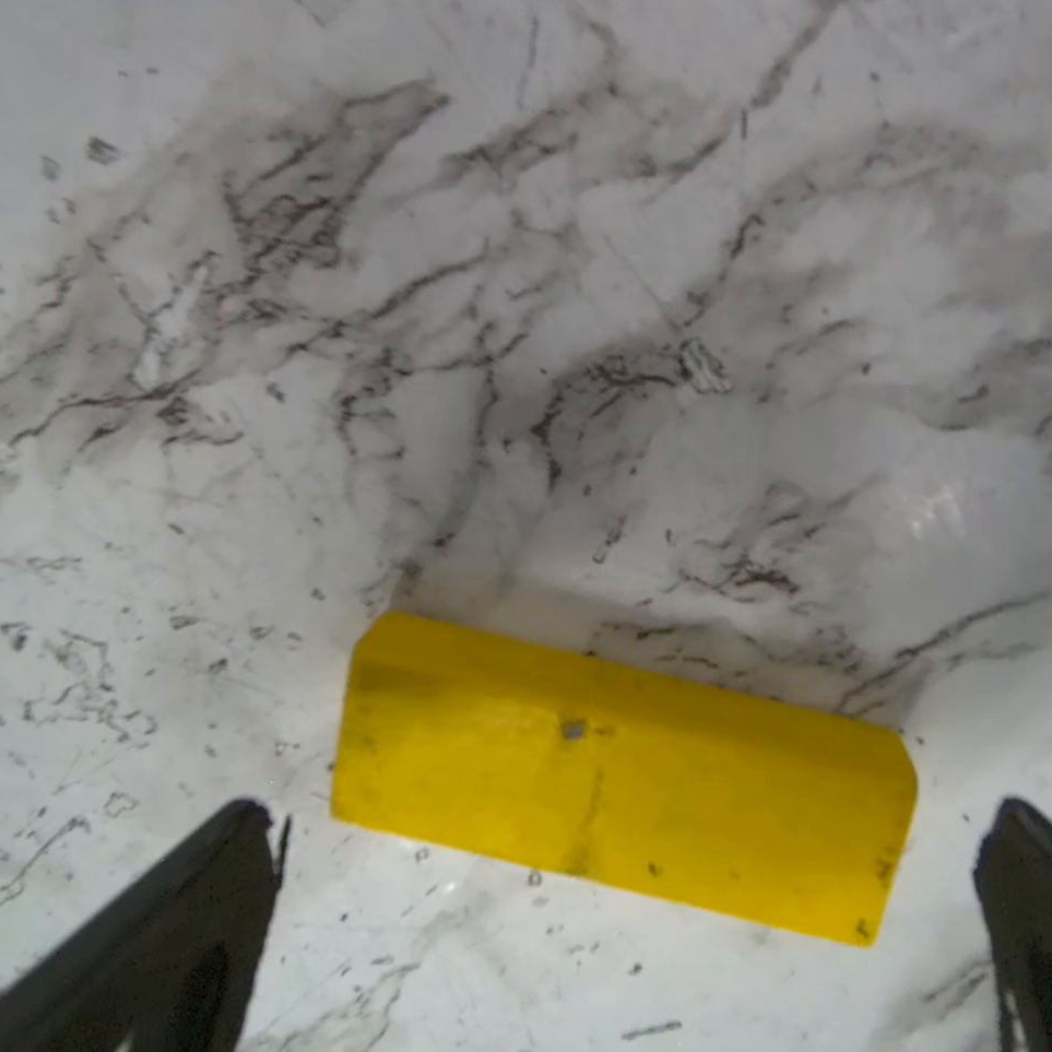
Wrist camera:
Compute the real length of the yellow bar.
90 millimetres
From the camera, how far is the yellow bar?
115 millimetres
